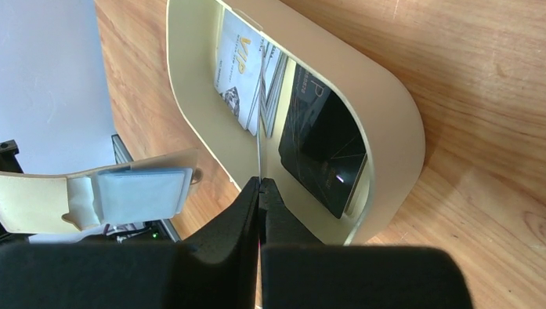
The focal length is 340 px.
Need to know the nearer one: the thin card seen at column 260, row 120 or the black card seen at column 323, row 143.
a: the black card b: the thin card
a
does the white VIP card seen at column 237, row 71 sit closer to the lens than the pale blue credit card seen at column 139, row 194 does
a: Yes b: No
a
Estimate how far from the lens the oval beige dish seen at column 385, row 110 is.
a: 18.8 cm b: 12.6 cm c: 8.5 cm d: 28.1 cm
b
